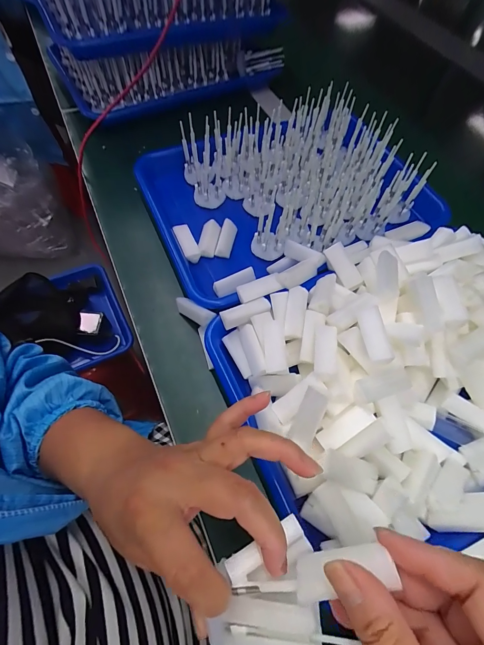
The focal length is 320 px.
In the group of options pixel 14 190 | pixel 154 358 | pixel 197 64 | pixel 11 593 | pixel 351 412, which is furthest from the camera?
pixel 14 190

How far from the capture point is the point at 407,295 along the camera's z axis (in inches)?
11.59

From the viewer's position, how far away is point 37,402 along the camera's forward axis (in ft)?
0.880

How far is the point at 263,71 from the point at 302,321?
0.490m

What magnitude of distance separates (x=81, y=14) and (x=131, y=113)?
0.367 feet

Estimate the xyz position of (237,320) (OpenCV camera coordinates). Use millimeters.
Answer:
(-4, -2, 297)

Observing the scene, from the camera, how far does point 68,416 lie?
26.9cm

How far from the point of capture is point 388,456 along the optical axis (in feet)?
0.809

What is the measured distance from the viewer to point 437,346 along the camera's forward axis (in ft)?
0.903

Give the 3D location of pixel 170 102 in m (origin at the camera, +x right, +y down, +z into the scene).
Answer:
(-0.105, -0.327, 0.479)

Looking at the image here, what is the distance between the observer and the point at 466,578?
0.130m

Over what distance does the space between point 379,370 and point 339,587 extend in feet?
0.511

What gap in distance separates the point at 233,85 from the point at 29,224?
0.895 meters

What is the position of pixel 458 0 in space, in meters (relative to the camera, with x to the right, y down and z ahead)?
(0.722, -1.075, 1.078)

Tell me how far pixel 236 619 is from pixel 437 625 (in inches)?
3.67

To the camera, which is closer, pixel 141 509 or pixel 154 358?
pixel 141 509

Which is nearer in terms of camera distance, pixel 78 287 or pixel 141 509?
pixel 141 509

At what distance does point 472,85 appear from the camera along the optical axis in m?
1.274

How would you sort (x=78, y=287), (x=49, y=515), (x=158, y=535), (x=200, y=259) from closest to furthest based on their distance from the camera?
1. (x=158, y=535)
2. (x=49, y=515)
3. (x=200, y=259)
4. (x=78, y=287)

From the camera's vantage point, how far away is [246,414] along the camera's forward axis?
8.32 inches

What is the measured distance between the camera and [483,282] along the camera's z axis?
26.9 centimetres

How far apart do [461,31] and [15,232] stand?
162.6 cm
